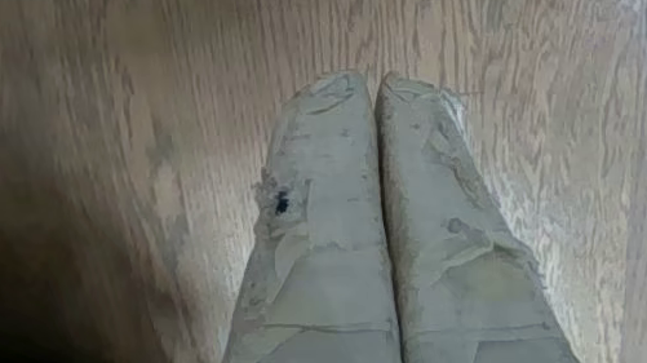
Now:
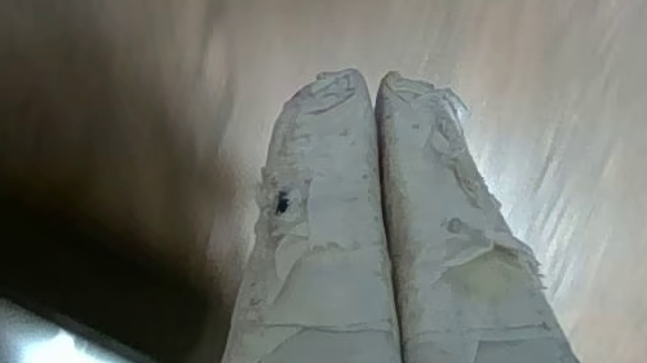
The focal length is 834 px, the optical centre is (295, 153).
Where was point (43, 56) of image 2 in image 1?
[0, 194]
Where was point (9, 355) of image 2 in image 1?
out of view
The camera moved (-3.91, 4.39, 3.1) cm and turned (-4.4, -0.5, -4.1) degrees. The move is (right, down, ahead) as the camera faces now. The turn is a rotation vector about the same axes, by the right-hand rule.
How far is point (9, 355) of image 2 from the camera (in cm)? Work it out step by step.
Same point in image 1: out of view, so can't triangulate
Depth by eye ≈ 51.9 cm
